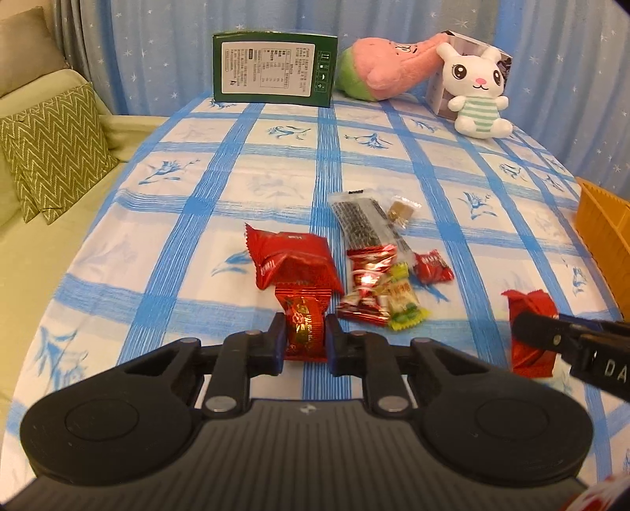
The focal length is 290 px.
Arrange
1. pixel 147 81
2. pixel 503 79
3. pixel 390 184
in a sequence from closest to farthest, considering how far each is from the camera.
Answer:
pixel 390 184 → pixel 503 79 → pixel 147 81

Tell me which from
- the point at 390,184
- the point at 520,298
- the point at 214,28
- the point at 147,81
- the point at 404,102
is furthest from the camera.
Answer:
the point at 147,81

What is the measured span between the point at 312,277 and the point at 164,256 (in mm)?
120

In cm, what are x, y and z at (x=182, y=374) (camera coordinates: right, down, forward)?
(-3.6, 3.7, 7.4)

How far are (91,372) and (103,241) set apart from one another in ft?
0.396

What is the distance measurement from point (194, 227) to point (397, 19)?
2.581 feet

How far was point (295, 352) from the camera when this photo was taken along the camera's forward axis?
144mm

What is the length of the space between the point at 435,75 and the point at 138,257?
61.6cm

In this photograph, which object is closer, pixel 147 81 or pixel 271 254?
pixel 271 254

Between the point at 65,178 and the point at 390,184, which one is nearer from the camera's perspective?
the point at 390,184

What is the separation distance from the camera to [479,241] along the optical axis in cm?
25.8

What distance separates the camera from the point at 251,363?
0.091 metres

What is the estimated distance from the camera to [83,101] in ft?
2.322

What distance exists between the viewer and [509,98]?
0.621 m

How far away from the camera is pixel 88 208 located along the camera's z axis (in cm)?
74.6

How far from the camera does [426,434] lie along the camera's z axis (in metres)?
0.048

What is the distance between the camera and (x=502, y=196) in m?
0.324

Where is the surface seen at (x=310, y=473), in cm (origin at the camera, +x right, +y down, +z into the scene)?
(0.1, 4.0, 4.1)

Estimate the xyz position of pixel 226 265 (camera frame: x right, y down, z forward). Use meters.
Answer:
(-0.060, 0.013, 0.212)

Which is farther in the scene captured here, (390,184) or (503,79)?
(503,79)

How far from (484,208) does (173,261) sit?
32.7 centimetres

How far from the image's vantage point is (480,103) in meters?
0.406

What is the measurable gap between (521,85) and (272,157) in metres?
0.790
